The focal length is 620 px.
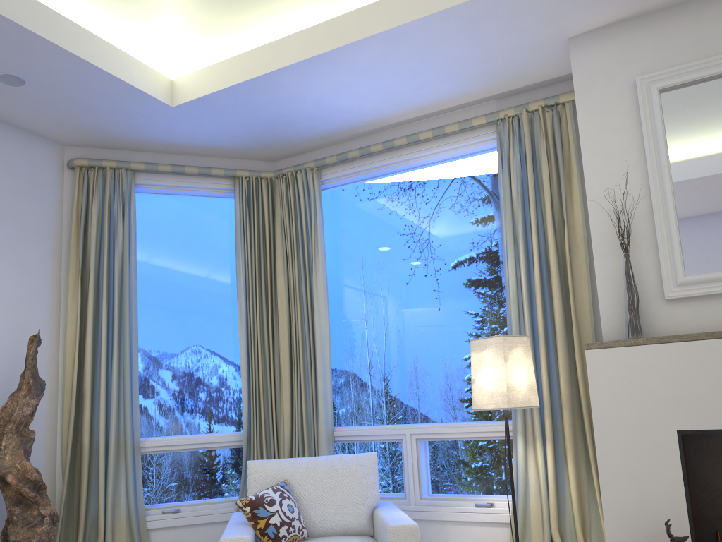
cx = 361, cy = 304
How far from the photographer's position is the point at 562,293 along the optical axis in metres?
2.96

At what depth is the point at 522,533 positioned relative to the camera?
2921mm

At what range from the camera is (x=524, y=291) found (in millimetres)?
3036

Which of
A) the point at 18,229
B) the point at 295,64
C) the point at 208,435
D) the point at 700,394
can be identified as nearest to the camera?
the point at 700,394

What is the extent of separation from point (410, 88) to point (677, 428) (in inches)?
78.3

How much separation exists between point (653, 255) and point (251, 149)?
2359mm

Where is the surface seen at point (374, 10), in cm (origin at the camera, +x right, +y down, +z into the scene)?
(6, -127, 270)

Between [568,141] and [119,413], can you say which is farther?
[119,413]

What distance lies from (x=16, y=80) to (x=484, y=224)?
2.38m

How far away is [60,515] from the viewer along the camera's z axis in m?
3.19

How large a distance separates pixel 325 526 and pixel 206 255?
71.2 inches

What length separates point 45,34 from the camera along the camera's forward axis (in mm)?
2589

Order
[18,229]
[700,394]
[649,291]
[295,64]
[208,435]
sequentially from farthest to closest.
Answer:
[208,435], [18,229], [295,64], [649,291], [700,394]

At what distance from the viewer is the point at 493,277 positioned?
3.30 m

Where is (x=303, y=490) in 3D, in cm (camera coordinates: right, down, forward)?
(-27, 87, 290)

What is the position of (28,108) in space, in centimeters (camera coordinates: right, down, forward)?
(-168, -99, 315)

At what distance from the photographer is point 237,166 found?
3.90m

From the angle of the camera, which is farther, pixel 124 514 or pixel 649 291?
pixel 124 514

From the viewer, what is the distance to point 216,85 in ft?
10.1

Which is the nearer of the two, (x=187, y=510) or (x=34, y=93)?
(x=34, y=93)

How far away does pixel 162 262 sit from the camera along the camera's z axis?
12.2ft

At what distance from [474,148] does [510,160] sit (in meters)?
0.29

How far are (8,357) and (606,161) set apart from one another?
2.99 meters
